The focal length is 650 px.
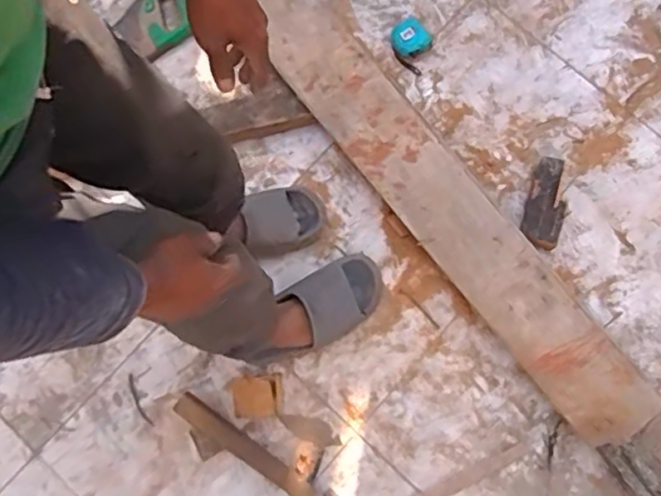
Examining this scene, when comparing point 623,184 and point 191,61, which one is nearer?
point 623,184

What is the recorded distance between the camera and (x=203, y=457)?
121.2 centimetres

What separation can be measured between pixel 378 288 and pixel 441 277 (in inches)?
4.72

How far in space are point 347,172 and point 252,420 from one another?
19.41 inches

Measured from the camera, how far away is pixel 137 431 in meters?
1.252

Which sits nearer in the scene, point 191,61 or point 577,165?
point 577,165

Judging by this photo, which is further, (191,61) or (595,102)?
(191,61)

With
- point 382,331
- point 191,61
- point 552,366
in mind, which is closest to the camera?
point 552,366

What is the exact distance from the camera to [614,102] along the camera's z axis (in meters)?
1.237

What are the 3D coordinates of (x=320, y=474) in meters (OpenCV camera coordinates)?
(-0.013, 0.396, 1.181)

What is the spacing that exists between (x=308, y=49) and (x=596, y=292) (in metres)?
0.722

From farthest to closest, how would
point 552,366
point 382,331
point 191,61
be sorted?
point 191,61 > point 382,331 > point 552,366

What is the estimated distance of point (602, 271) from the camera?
1.182 meters

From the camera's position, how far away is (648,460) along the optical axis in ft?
3.489

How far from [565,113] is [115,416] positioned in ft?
3.363

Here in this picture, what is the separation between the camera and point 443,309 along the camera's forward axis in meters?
1.206

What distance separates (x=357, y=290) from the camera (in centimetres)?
121.7

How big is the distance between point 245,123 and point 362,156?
0.827 feet

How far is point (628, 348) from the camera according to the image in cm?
114.7

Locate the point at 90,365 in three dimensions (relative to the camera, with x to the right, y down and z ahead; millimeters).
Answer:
(-430, 212, 1283)

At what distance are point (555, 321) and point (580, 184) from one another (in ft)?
0.968

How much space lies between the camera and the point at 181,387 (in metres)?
1.246

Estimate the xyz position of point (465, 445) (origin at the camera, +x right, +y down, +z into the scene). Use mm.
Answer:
(243, 351, 1158)
